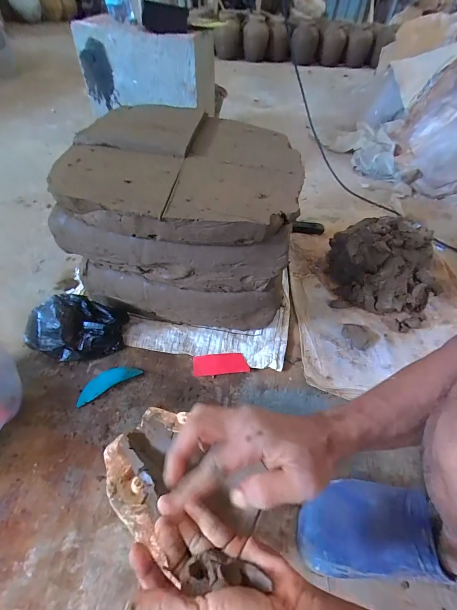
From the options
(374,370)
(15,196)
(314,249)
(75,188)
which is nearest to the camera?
(75,188)

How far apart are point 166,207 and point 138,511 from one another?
1.309 ft

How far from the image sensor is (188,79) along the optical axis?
0.900m

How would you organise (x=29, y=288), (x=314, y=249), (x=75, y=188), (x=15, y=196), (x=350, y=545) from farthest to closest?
(x=15, y=196) → (x=314, y=249) → (x=29, y=288) → (x=75, y=188) → (x=350, y=545)

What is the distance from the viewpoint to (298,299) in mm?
724

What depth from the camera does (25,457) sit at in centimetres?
47.6

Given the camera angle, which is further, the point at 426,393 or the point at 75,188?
the point at 75,188

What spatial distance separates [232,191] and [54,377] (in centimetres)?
47.1

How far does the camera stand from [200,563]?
10.50 inches

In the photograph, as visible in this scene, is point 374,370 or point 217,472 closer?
point 217,472

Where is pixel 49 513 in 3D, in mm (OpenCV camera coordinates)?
(-255, 297, 427)

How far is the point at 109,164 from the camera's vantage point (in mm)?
503

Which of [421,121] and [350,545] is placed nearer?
[350,545]

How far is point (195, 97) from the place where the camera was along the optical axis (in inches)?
36.81

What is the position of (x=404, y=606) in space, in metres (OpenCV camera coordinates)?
(0.228, 0.390, 0.388)

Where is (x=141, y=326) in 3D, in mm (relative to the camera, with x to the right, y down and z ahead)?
(-186, 46, 644)

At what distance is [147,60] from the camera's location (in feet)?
2.900

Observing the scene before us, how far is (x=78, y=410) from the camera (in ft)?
1.739

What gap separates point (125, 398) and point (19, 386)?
17.0 cm

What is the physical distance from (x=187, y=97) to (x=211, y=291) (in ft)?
2.473

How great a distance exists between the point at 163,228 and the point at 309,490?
1.198ft

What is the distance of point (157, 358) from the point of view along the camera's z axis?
60.6 centimetres

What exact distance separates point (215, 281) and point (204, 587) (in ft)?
1.274
